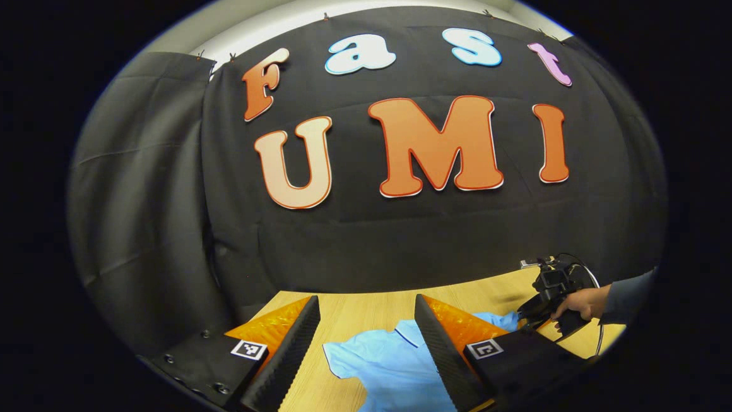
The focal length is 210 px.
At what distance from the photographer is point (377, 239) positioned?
624 mm

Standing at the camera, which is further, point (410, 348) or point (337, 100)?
point (337, 100)

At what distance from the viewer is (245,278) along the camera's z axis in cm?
67.3

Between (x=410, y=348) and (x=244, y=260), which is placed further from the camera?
(x=244, y=260)

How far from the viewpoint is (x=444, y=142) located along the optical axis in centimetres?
52.1

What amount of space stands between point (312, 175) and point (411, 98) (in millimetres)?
407

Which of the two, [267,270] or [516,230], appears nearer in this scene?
[516,230]

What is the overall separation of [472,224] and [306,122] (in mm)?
642

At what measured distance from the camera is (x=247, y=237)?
685mm

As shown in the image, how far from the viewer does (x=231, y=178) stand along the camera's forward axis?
66.1 cm

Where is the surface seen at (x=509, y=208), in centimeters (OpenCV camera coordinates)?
(46.5, 0.6, 53.6)

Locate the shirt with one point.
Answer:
[385, 371]

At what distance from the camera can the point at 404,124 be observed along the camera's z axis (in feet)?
1.745

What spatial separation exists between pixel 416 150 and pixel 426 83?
0.259m

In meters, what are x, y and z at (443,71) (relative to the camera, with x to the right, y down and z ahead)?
(0.249, -0.494, 0.479)

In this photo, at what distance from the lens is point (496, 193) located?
53.2 centimetres

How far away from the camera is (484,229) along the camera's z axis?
56.3 centimetres

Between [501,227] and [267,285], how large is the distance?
0.923m
